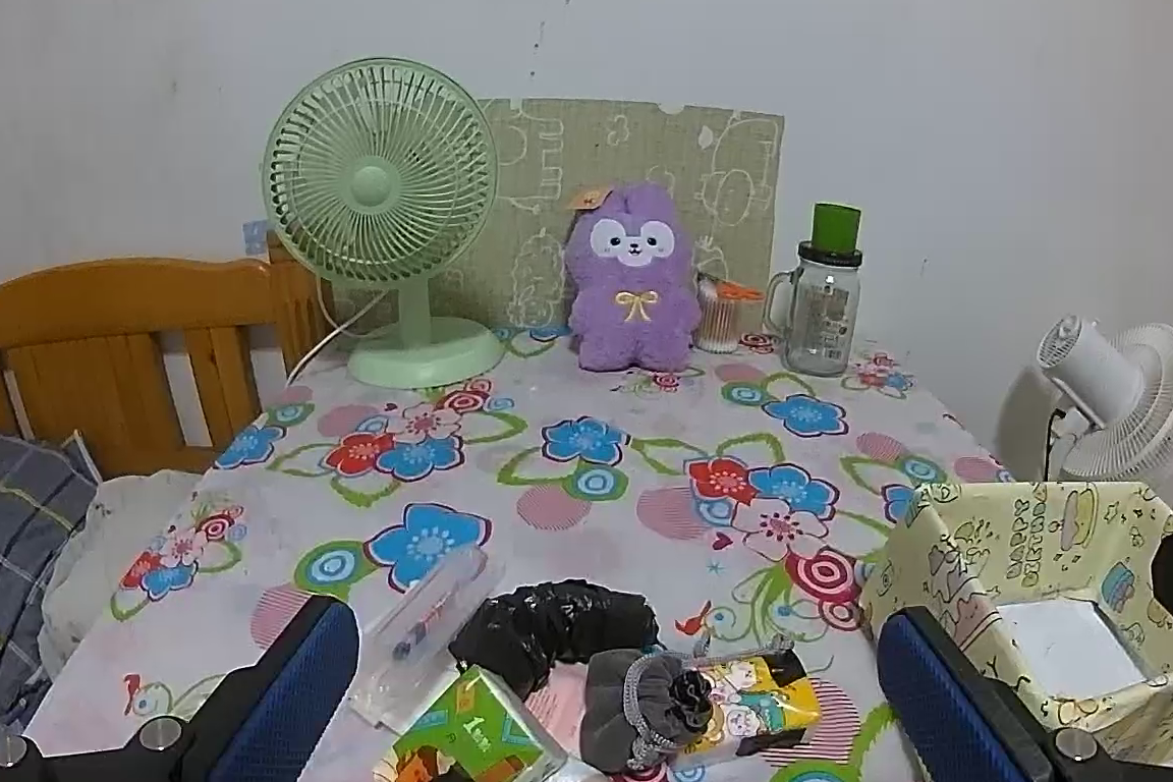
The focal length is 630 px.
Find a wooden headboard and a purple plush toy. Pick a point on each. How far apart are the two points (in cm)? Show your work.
Wooden headboard: pixel (78, 333), depth ≈ 68.6 cm
Purple plush toy: pixel (627, 250), depth ≈ 64.5 cm
Offset in the image plane ≈ 82.9 cm
Depth offset = 68.6 − 64.5 = 4.1 cm
Total distance = √(offset in the image plane² + depth offset²) = √(82.9² + 4.1²) = 83.0 cm
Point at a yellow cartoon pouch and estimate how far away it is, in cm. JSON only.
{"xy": [1017, 521], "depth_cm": 29.8}
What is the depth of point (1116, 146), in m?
0.67
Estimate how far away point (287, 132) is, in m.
0.45
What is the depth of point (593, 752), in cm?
24.3
